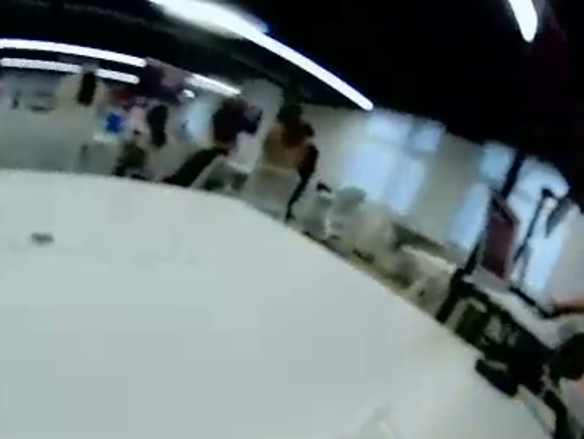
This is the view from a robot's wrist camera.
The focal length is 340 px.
Query: Can you tell how far pixel <49, 316> is from the camera? In meters, please. A rough figure will do.
Result: The depth is 0.23 metres.
Query: Camera distance of pixel <26, 381>? In meters, please. A rough figure will do.
Result: 0.15 metres from the camera.
Query: Report the point-to-point distance between pixel <26, 381> and pixel <246, 373>. In meters, please. A rough figure will do.
Result: Close to 0.18 metres.
Query: Is distance camera to pixel <246, 373> smaller than 0.12 metres? Answer yes or no.
Result: no
Query: Work out how far pixel <177, 78> is from the camera's viewpoint. In meters, please. A rough figure will do.
Result: About 2.95 metres from the camera.
Query: Is pixel <410, 332> farther from the camera than pixel <209, 96>, or is it the other way around?
Result: Pixel <209, 96> is deeper.
Query: Let me know the depth of pixel <440, 169>. In meters, please. A rough figure will do.
Result: Estimated at 4.46 metres.
Query: How distant is pixel <410, 332> from pixel <209, 96>? In meters, please. A rough figure will do.
Result: I'd say 5.49 metres.
